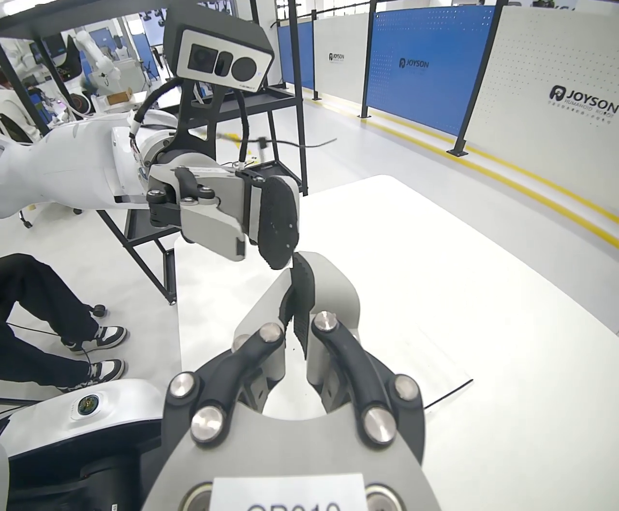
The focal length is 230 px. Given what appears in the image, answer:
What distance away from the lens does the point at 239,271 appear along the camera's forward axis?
425 mm

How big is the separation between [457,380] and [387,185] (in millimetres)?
421

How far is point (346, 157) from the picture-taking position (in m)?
1.542

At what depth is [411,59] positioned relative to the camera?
1414 mm

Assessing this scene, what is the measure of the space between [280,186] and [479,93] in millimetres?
1608

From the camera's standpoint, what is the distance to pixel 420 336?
1.101 feet

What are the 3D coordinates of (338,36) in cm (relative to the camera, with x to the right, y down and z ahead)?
(21.7, -149.0, 166.7)

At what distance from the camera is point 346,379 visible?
69mm

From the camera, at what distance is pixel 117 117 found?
0.826 feet

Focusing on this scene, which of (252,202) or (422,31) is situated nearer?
(252,202)

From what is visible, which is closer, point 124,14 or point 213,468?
point 213,468

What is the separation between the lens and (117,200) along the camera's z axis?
0.273 metres

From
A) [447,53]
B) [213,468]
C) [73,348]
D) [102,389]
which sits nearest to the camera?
[213,468]

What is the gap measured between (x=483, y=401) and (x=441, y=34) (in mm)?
1736

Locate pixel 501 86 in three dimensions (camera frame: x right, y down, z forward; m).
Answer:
(0.975, -0.784, 1.129)

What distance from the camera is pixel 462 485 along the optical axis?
8.45 inches

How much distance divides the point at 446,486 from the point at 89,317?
41.47 inches

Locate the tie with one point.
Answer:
(314, 146)
